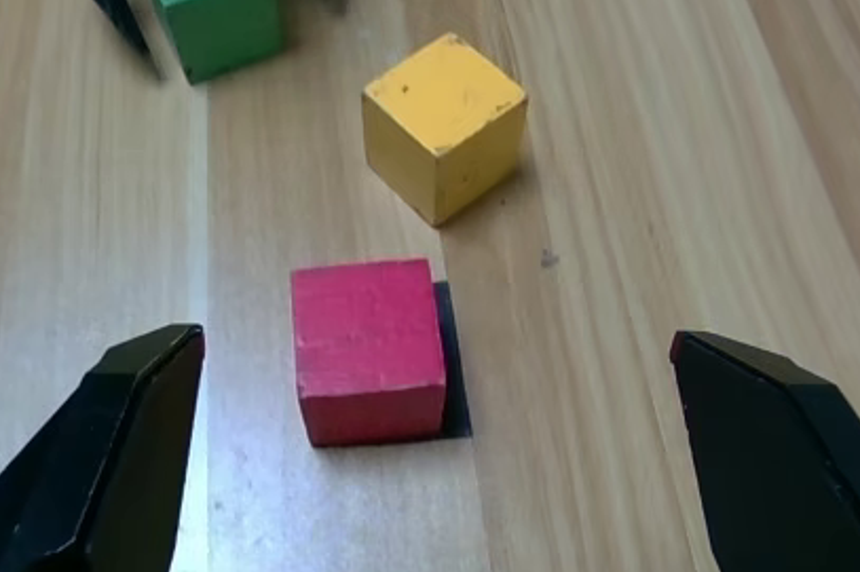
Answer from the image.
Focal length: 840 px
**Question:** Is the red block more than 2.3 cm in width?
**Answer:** Yes

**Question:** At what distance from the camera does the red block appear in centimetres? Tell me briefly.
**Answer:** In camera coordinates, the red block has a depth of 22.7 cm.

